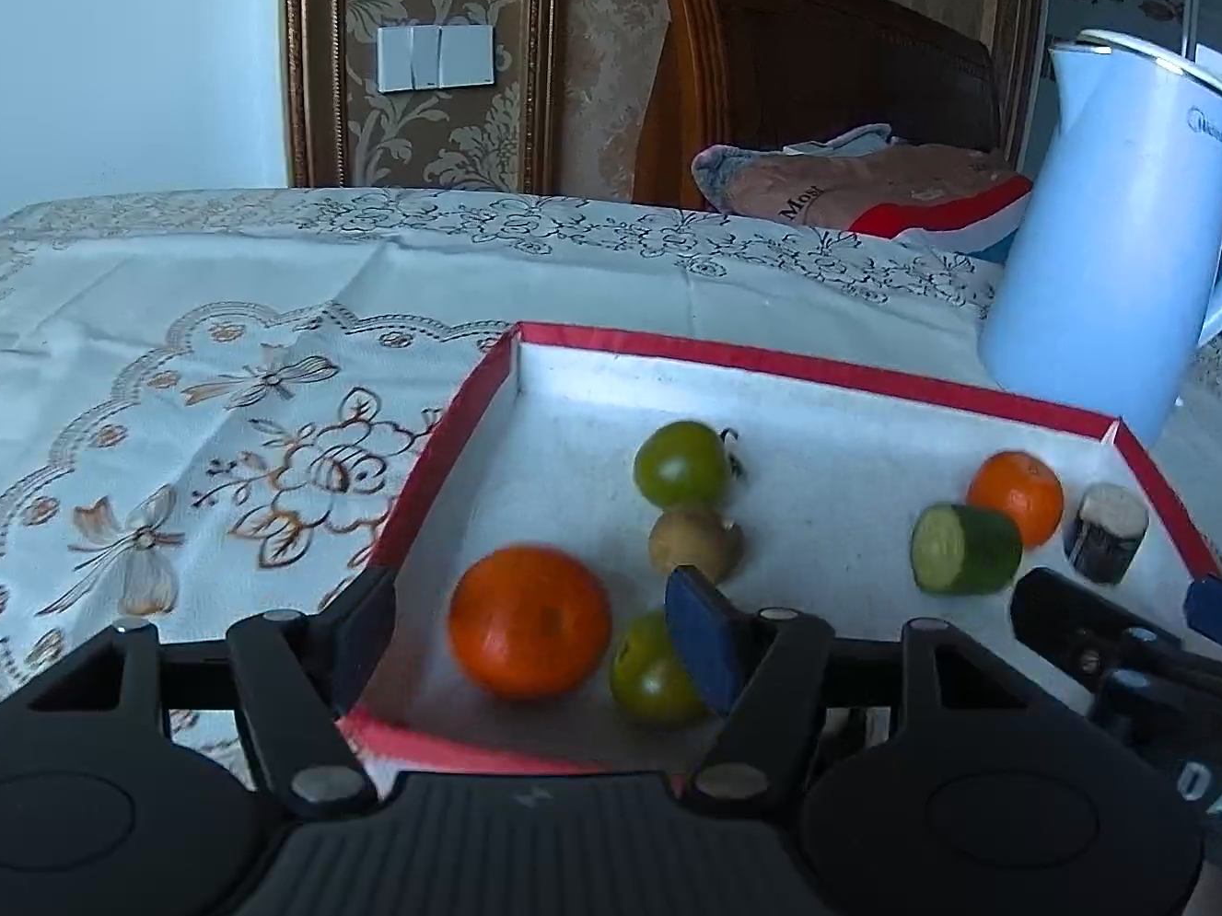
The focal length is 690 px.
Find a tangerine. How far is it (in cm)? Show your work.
Position in the image: (530, 615)
Edge pixels: (448, 622), (611, 622)
Span in pixels = 611 - 448 = 163 px
Real span ≈ 4.4 cm
Depth = focal length · real span / span in pixels = 690 · 4.4 / 163 = 18.6 cm
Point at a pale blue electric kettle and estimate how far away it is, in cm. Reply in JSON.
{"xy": [1109, 295], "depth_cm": 28.3}
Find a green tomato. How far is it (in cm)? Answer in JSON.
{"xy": [654, 689], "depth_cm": 16.7}
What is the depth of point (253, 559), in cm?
22.5
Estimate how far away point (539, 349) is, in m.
0.301
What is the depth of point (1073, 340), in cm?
30.7
